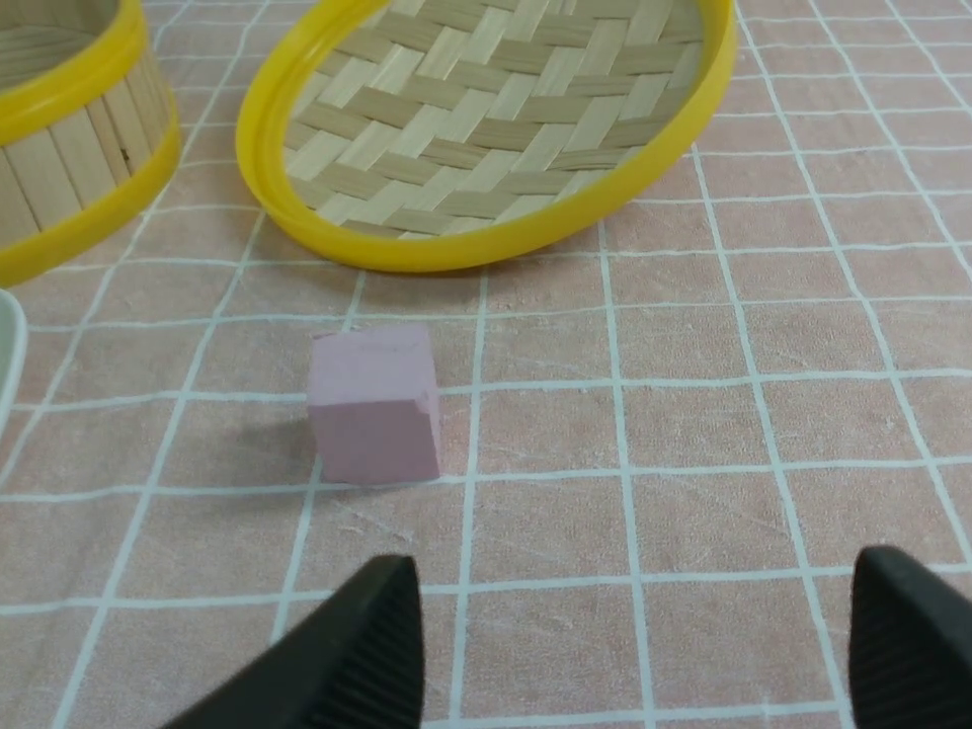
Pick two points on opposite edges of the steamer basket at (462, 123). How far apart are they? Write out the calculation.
True span ≈ 20.6 cm
Edge pixels: (237, 136), (696, 136)
Apparent span = 696 - 237 = 459 px
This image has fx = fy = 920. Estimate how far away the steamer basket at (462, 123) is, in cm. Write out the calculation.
Distance from the camera = focal length · true span / apparent span = 920 · 20.6 / 459 = 41.3 cm
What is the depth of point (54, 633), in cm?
24.9
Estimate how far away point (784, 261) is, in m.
0.372
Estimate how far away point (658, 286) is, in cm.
36.1
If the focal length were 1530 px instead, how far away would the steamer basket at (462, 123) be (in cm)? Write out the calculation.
Distance from the camera = focal length · true span / apparent span = 1530 · 20.6 / 459 = 68.7 cm
